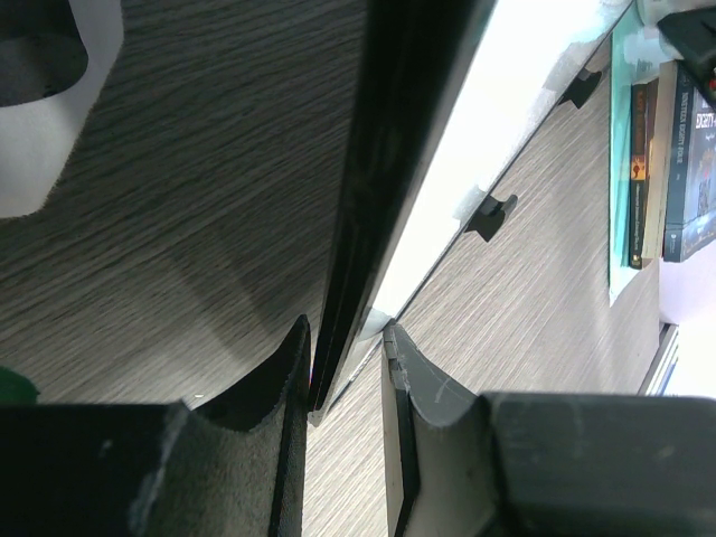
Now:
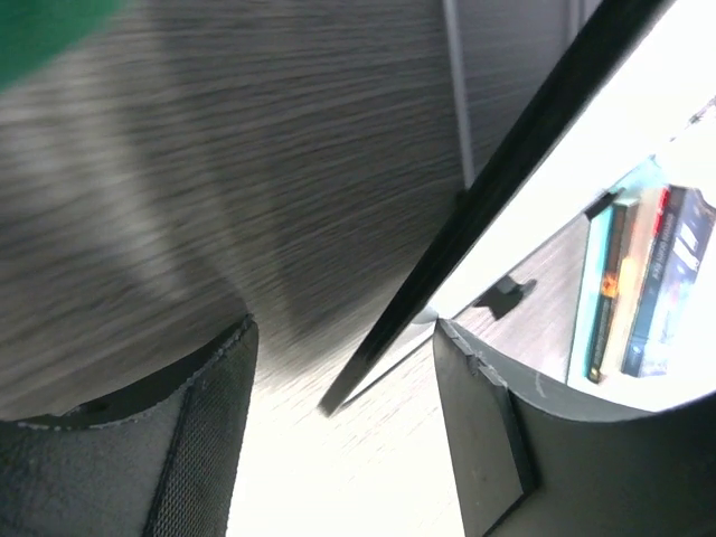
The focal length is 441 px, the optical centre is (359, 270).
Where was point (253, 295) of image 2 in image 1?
[311, 172]
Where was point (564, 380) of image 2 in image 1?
[606, 269]
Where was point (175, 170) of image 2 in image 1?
[234, 63]
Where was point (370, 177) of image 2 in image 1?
hidden
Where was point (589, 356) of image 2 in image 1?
[627, 244]
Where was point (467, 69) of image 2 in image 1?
out of view
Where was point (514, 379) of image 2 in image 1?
on the gripper
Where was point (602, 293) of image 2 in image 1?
[632, 178]
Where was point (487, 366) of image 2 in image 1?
on the gripper
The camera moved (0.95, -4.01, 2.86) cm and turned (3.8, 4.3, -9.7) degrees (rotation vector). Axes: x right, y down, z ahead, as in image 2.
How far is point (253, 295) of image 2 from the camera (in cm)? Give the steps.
Match in image 1: (311, 172)
Lens distortion: small
With the camera's turn undone = (311, 172) rotated by (-3.8, -4.3, 9.7) degrees = (293, 192)
Shift in y = 192 - 295 = -103 px
Pixels from centre = 192 - 270 = -78 px
Depth = (focal length * move down - pixels from centre * move ahead) / shift = (441 * (-4.01) - (-78) * 2.86) / (-103) = (-1768.41 - (-223.08)) / (-103) = -1545.33 / (-103) = 15.0 cm
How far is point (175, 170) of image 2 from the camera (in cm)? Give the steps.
Match in image 1: (234, 63)
Lens distortion: small
With the camera's turn undone = (234, 63) rotated by (-3.8, -4.3, 9.7) degrees = (236, 73)
Shift in y = 73 - 170 = -97 px
Pixels from centre = 73 - 270 = -197 px
Depth = (focal length * move down - pixels from centre * move ahead) / shift = (441 * (-4.01) - (-197) * 2.86) / (-97) = (-1768.41 - (-563.42)) / (-97) = -1204.99 / (-97) = 12.4 cm
